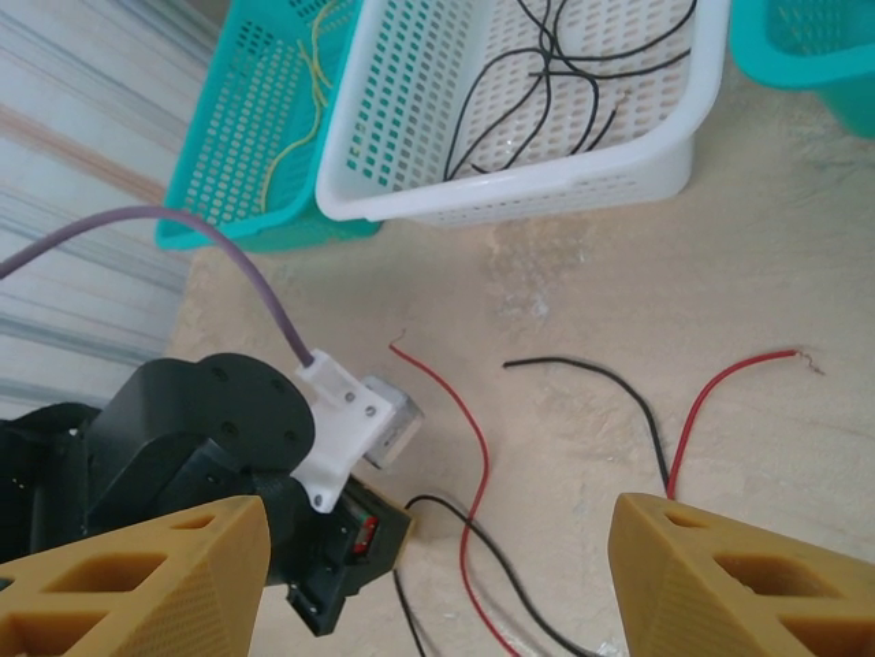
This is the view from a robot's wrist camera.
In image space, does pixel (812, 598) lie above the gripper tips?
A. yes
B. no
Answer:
B
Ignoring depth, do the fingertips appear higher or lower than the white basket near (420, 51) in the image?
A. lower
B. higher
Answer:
A
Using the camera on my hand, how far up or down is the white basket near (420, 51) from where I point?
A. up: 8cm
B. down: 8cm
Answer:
A
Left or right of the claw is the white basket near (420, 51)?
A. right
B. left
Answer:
B
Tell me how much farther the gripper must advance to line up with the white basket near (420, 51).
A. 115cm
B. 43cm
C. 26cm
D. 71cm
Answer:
B
